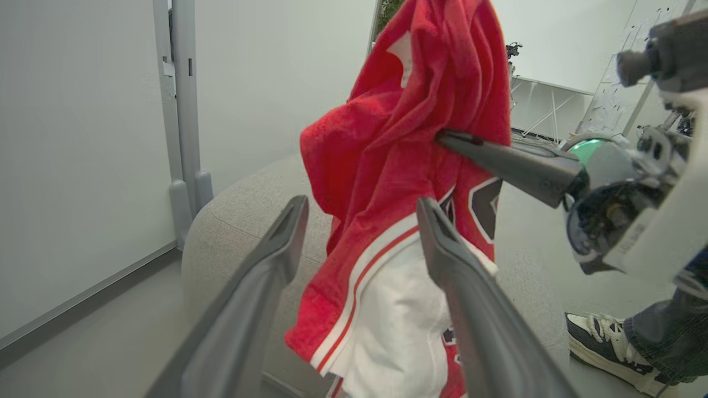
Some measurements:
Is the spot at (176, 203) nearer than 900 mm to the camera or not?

yes

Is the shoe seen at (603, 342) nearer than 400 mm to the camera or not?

no

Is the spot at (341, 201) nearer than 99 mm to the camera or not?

no

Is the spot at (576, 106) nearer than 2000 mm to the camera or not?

no

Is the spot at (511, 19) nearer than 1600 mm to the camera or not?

no

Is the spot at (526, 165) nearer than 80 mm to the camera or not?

no

